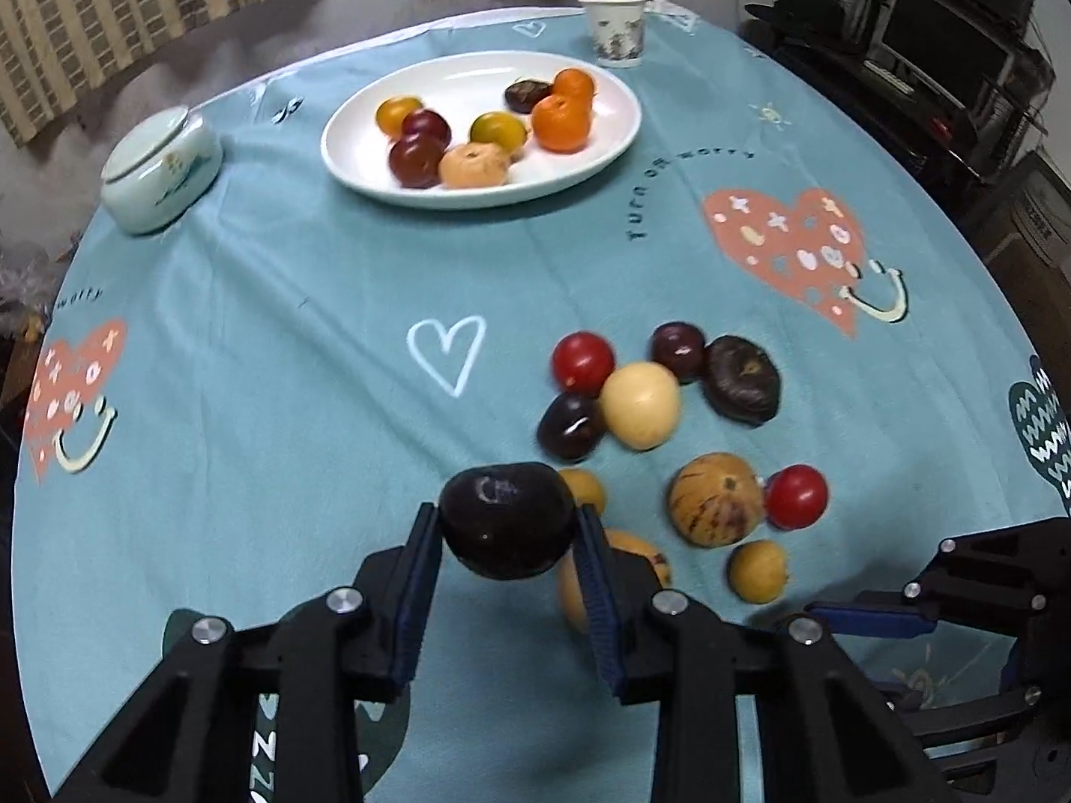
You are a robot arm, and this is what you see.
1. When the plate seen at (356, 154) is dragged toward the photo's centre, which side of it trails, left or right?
left
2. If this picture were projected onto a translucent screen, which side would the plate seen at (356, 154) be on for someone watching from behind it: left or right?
right
